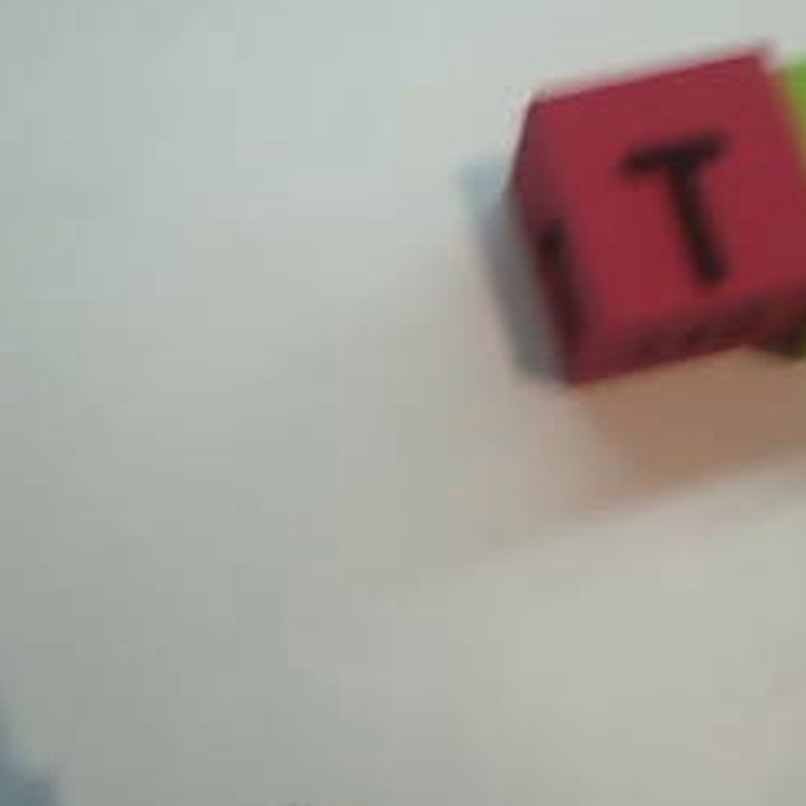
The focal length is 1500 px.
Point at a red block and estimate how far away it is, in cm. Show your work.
Pixel: (671, 207)
Opposite edges: (644, 74), (706, 349)
Span in the image = sqrt((706 - 644)^2 + (349 - 74)^2) = 282 px
True span ≈ 5.7 cm
Depth = focal length * true span / span in the image = 1500 * 5.7 / 282 = 30.3 cm
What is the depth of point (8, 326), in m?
0.324
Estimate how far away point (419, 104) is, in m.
0.346
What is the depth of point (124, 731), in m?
0.298
